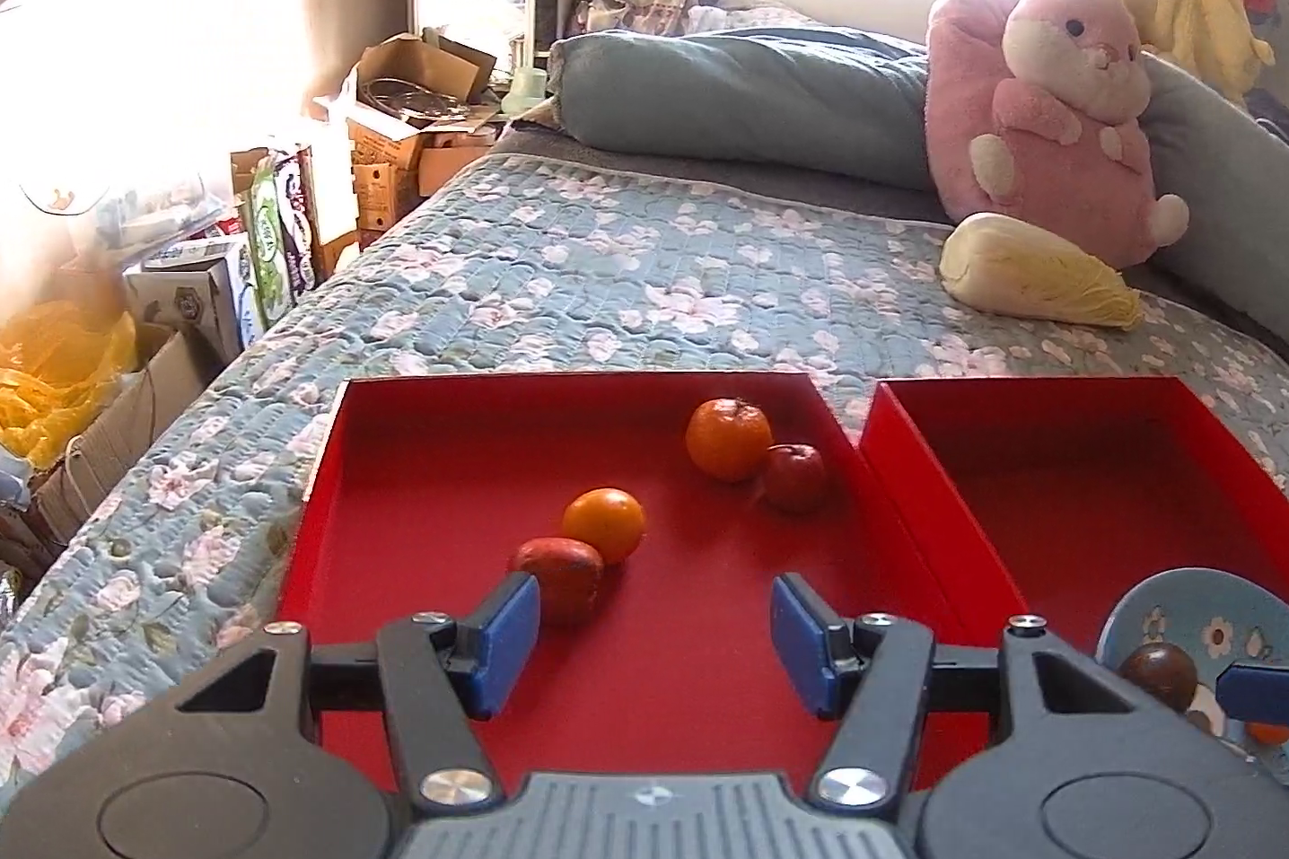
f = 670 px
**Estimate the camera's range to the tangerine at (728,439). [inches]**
Somewhere near 12.1 inches.

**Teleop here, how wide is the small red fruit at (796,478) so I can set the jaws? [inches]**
Probably around 1.2 inches.

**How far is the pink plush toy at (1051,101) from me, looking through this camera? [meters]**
I'd estimate 0.542 meters.

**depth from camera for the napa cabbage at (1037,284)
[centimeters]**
The camera is 48.2 centimeters from the napa cabbage at (1037,284).

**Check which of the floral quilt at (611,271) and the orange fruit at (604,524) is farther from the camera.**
The floral quilt, it's more distant.

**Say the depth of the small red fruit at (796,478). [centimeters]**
Around 29.8 centimeters.

